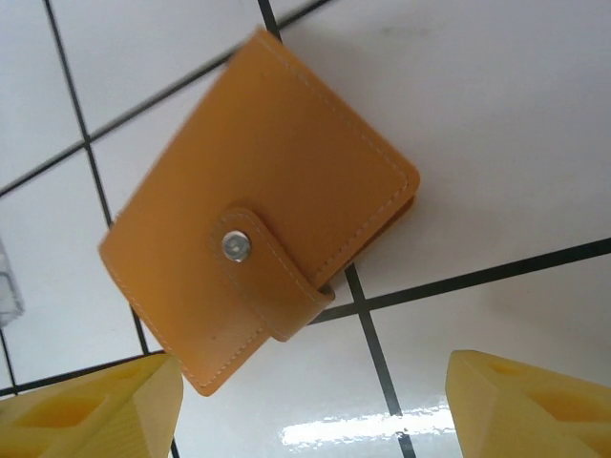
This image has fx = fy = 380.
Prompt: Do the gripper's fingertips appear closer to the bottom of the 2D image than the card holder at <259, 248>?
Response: Yes.

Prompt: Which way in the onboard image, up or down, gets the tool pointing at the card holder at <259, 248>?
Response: Up, in the image.

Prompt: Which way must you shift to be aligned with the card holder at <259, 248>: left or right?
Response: Should be left.

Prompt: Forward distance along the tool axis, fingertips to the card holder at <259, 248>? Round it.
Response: Looks like 0.03m.

